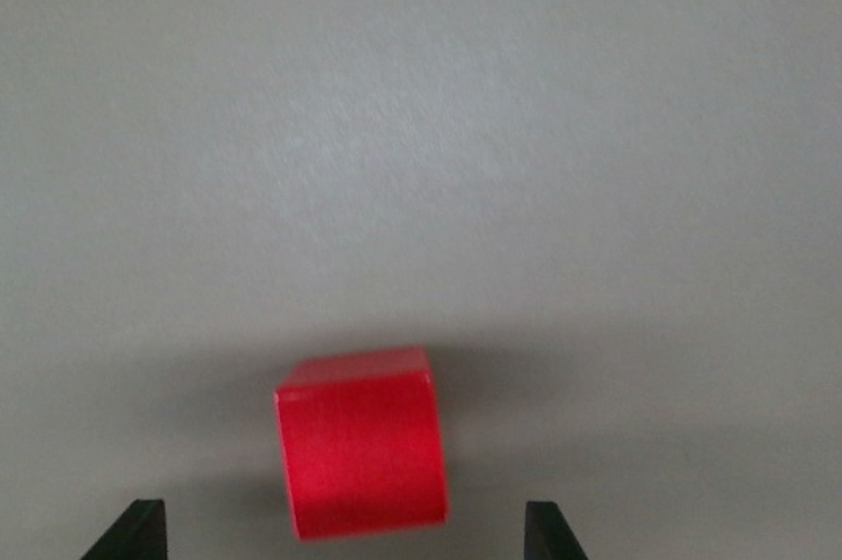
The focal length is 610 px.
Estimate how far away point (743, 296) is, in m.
0.230
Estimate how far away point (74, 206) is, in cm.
22.7
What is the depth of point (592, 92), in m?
0.223
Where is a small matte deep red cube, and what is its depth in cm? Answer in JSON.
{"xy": [358, 412], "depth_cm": 18.3}
